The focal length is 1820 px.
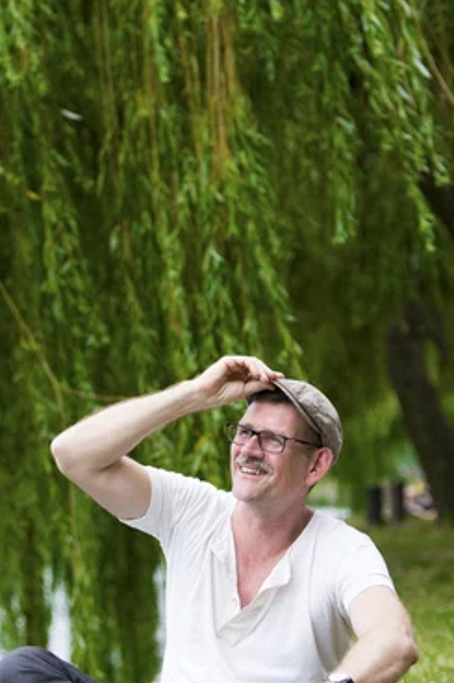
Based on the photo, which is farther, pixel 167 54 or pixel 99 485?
pixel 167 54

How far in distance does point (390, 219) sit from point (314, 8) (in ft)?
13.1

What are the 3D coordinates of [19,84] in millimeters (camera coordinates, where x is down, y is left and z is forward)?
(-932, 754, 6650)

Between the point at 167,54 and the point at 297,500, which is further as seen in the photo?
the point at 167,54

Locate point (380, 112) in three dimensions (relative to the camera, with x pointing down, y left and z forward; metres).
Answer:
(-0.83, -0.56, 6.65)

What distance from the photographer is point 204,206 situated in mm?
6549

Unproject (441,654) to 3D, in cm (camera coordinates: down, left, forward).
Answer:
(140, -96, 815)

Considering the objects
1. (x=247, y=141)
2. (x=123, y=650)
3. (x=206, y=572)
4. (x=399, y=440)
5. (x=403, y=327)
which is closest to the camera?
(x=206, y=572)

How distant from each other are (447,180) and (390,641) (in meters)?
2.83

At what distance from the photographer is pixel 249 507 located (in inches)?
177

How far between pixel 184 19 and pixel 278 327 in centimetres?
120

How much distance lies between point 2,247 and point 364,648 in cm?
365

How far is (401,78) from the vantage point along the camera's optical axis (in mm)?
6725

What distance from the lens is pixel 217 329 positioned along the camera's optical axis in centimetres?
658

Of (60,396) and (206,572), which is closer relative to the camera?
(206,572)

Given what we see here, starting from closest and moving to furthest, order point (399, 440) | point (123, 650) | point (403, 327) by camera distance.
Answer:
point (123, 650) < point (403, 327) < point (399, 440)

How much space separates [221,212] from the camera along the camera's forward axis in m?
6.59

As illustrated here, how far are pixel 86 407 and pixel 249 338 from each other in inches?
34.3

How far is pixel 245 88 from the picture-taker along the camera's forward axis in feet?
23.9

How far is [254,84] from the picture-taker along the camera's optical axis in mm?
7461

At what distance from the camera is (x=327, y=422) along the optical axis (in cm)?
446

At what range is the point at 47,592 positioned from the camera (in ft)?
28.8

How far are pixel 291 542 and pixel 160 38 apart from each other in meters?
2.74
